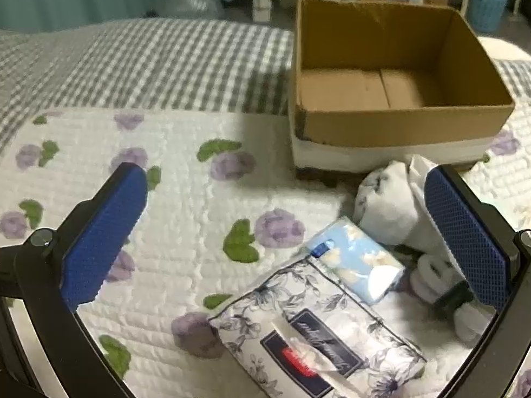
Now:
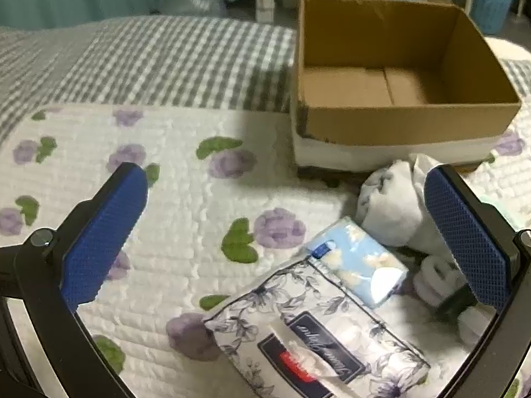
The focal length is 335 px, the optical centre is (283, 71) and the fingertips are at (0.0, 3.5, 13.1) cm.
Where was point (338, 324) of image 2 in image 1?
[337, 321]
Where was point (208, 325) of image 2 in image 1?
[213, 323]
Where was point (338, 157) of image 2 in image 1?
[336, 159]
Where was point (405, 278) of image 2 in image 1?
[402, 276]
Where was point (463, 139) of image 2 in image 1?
[458, 140]
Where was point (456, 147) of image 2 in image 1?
[452, 148]
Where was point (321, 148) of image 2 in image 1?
[319, 150]
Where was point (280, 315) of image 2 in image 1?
[282, 312]
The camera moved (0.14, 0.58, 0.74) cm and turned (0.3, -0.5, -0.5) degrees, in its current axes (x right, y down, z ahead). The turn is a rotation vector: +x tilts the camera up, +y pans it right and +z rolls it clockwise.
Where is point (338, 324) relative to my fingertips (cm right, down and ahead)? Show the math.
In image 1: (337, 321)
Lens distortion: too large to triangulate
Depth by eye: about 14.3 cm
Right of the camera: about 3.0 cm
Down from the camera: about 13.9 cm
From the fingertips = (right, down, depth) - fingertips = (3.0, 13.9, 14.3) - (0.0, 3.5, 13.1) = (3.0, 10.4, 1.2) cm
Between the fingers? no
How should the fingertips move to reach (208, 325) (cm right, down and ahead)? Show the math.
In image 1: (213, 323)
Lens distortion: too large to triangulate
Depth by eye: about 15.3 cm
Right of the camera: about -4.5 cm
Down from the camera: about 15.1 cm
From the fingertips = (right, down, depth) - fingertips = (-4.5, 15.1, 15.3) - (0.0, 3.5, 13.1) = (-4.5, 11.6, 2.2) cm
Between the fingers? no
